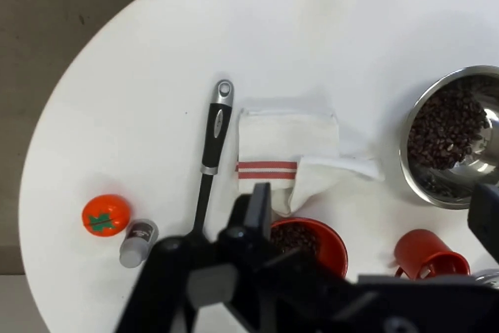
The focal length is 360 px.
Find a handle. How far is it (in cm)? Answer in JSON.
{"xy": [219, 111], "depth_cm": 48.5}
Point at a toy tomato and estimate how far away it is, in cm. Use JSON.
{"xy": [107, 210], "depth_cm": 49.4}
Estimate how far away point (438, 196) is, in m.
0.505
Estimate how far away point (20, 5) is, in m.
1.122
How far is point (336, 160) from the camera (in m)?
0.493
